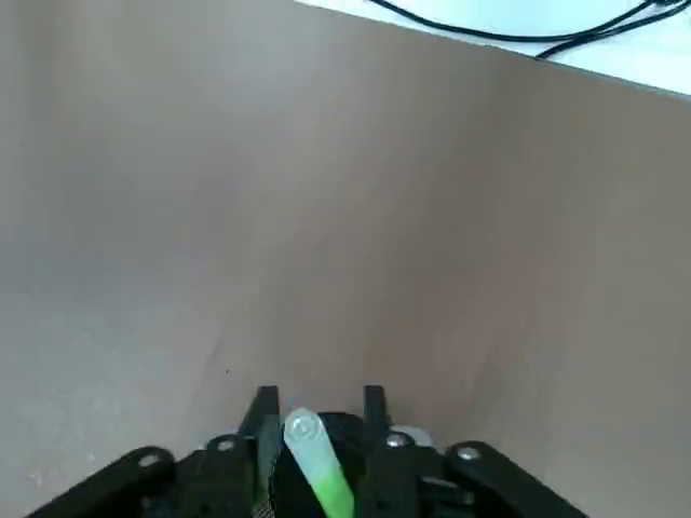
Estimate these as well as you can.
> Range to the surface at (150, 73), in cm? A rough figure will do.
About 36 cm.
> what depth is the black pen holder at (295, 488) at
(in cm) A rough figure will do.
About 24 cm.
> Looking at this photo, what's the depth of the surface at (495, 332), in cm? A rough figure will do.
About 27 cm.
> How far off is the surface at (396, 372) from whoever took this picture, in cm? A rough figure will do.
About 27 cm.
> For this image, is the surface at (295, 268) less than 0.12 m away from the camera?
Nope.
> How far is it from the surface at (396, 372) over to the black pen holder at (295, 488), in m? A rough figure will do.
About 0.09 m.
